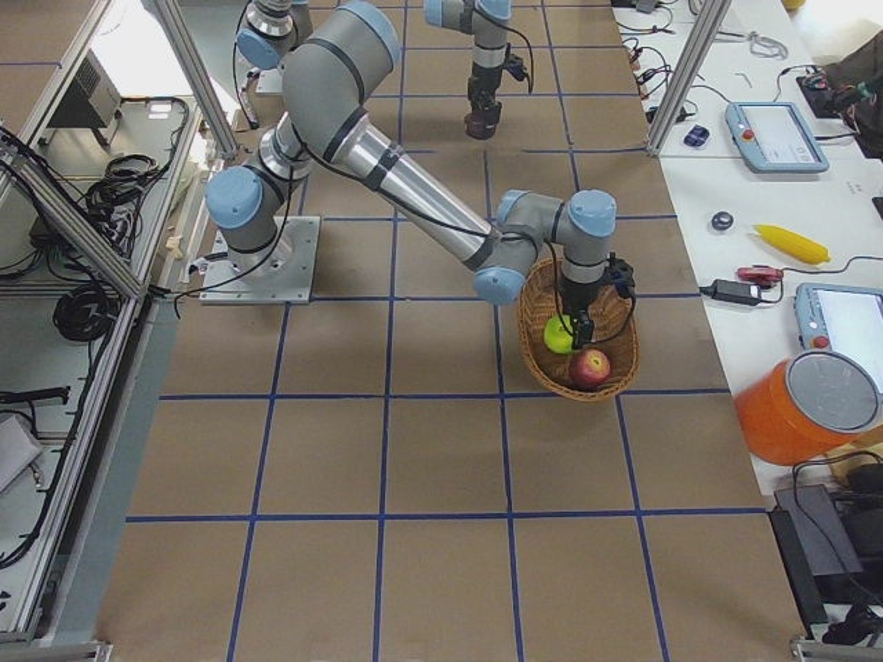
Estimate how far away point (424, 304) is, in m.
1.179
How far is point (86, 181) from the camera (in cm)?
227.7
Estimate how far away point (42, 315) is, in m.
1.934
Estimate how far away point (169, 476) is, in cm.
98.5
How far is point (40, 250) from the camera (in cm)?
204.9
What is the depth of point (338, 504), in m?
0.959
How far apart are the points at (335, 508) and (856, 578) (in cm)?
92.3
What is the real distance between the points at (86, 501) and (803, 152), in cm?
253.7
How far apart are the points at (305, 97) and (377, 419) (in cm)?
61.2
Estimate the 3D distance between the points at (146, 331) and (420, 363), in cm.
149.9
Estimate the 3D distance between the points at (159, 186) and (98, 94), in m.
0.458
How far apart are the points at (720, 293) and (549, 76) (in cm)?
84.1
